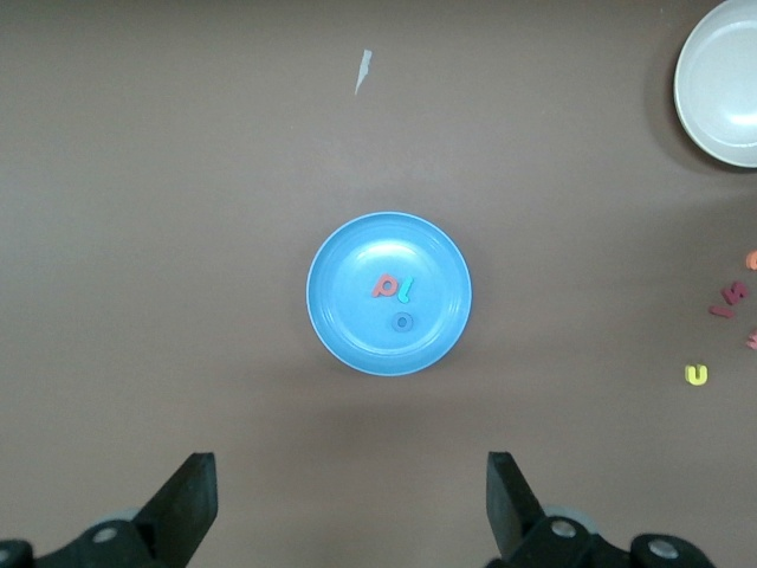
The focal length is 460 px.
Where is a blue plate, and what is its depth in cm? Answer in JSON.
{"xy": [349, 326], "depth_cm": 56.8}
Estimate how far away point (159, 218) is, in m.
0.568
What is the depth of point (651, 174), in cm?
56.0
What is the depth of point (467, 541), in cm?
59.5
